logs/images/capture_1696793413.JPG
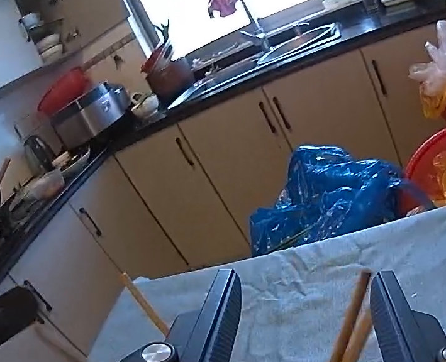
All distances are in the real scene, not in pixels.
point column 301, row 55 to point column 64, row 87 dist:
126 cm
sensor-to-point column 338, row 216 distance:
64 cm
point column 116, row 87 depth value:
186 cm
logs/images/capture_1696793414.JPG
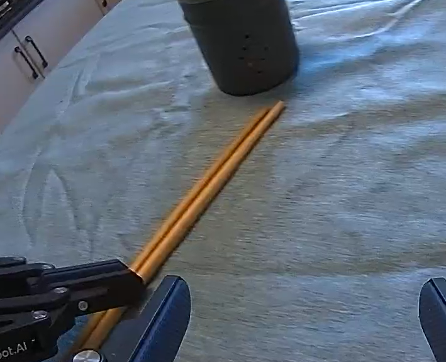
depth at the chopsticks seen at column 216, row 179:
24 cm
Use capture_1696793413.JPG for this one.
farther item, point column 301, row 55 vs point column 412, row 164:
Point column 301, row 55
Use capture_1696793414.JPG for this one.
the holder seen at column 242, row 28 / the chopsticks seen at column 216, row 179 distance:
11 cm
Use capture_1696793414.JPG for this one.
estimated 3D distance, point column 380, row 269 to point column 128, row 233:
16 cm
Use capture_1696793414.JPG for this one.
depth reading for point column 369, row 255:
17 cm
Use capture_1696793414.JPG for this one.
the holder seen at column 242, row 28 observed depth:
25 cm
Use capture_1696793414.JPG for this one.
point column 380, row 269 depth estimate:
17 cm
